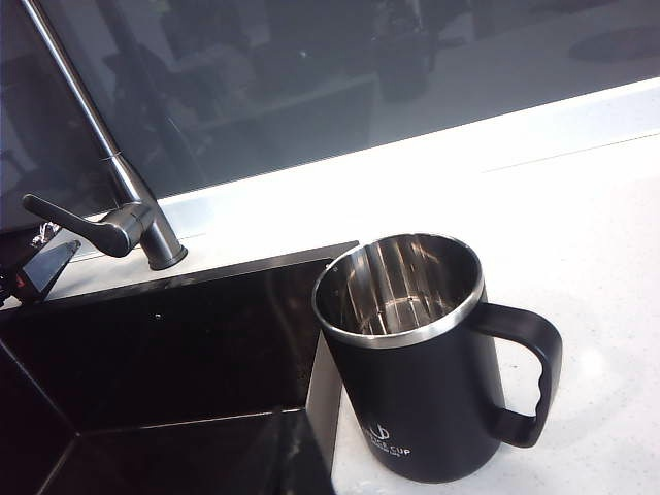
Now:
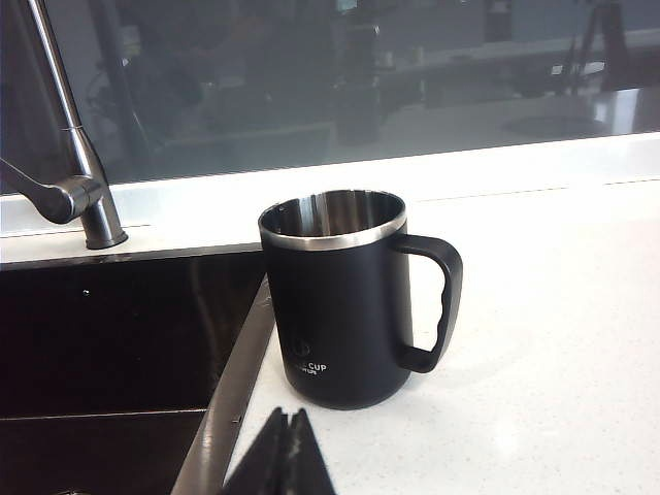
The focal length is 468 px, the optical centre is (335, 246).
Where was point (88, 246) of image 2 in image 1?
[151, 267]
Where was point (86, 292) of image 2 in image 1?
[158, 316]
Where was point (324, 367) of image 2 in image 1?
[408, 451]
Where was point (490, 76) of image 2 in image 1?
[556, 17]
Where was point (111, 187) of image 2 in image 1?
[160, 201]
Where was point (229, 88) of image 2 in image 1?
[260, 80]
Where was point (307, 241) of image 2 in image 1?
[373, 340]
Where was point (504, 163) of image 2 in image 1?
[581, 115]
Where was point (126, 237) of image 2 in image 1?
[186, 252]
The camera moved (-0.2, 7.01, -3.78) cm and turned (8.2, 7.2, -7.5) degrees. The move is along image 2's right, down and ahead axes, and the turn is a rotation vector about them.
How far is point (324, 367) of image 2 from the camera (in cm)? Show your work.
Same point in image 1: (408, 451)
Lens distortion: small
With the camera's turn undone = (408, 451) rotated by (-8.2, -7.2, 7.5) degrees = (318, 539)
Disparity in y = 539 − 367 = 172 px
Pixels from centre = 539 − 246 = 293 px
Depth = (focal length × move down − pixels from centre × move ahead) / disparity = (468 × 7.01 − 293 × (-3.78)) / 172 = (3280.68 − (-1107.54)) / 172 = 4388.22 / 172 = 25.5 cm
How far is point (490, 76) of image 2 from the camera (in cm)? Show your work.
Same point in image 1: (556, 17)
Lens distortion: small
With the camera's turn undone = (556, 17) rotated by (-8.2, -7.2, 7.5) degrees = (499, 127)
Disparity in y = 127 − 76 = 51 px
Pixels from centre = 127 − 246 = -119 px
Depth = (focal length × move down − pixels from centre × move ahead) / disparity = (468 × 7.01 − (-119) × (-3.78)) / 51 = (3280.68 − 449.82) / 51 = 2830.86 / 51 = 55.5 cm
